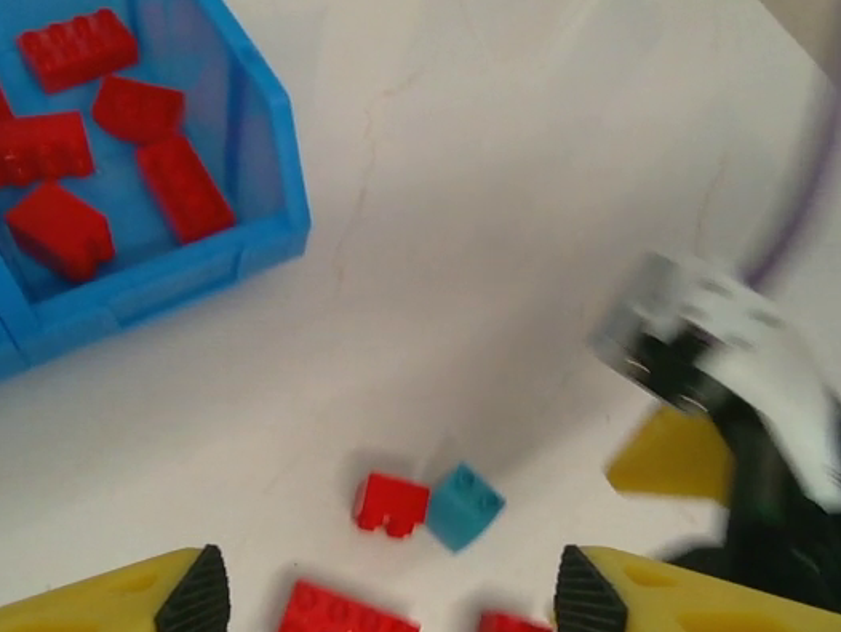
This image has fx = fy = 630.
To move the light blue brick @ (464, 506) onto the spot of the red lego @ (333, 629) by the shortest path, which way does it go in the image, left or right?
A) left
B) right
Answer: A
To correct an aim that landed on the light blue brick @ (464, 506) when the red lego @ (333, 629) was the target, which way in the image should it move, right or left?
A) right
B) left
Answer: B
